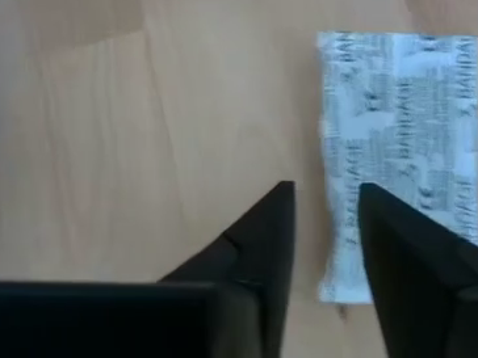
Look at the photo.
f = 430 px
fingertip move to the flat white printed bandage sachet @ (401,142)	Right by 28 millimeters / up by 1 millimeter / forward by 36 millimeters
